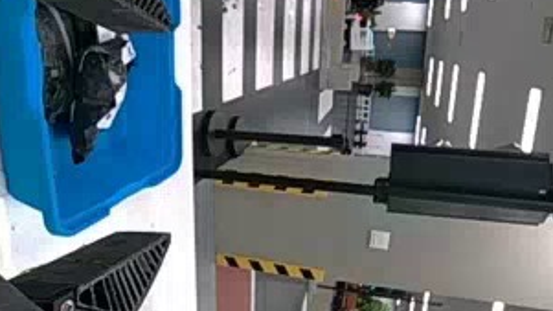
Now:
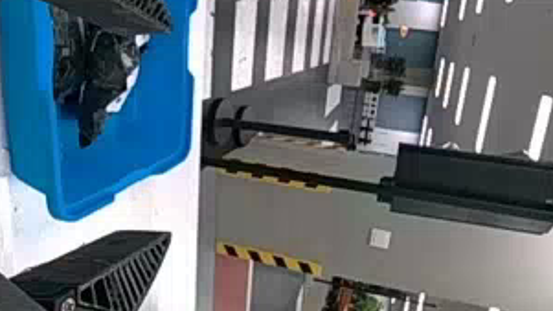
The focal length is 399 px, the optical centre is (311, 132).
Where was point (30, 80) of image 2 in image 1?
[21, 101]
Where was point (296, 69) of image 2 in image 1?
[287, 76]
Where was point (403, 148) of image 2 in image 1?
[396, 148]
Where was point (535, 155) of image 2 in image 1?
[527, 147]
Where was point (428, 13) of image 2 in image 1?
[414, 14]
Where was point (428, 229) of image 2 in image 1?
[427, 227]
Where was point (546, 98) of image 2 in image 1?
[535, 91]
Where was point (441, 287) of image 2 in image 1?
[444, 286]
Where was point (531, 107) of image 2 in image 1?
[522, 101]
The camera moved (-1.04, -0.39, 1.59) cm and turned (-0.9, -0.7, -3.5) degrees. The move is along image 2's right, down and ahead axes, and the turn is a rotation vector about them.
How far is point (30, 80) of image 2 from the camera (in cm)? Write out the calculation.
Same point in image 1: (21, 101)
Lens distortion: small
Without the rotation = (21, 101) rotated by (0.9, 0.7, 3.5) degrees = (31, 78)
Shift in y = 78 - 80 = -2 px, too small to triangulate
Depth by eye ~ 32.3 cm
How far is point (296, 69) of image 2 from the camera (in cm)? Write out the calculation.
Same point in image 1: (287, 76)
Lens distortion: small
Without the rotation = (287, 76) rotated by (0.9, 0.7, 3.5) degrees = (295, 68)
Shift in x = 295 - 296 = -1 px, too small to triangulate
Depth by eye ~ 459.5 cm
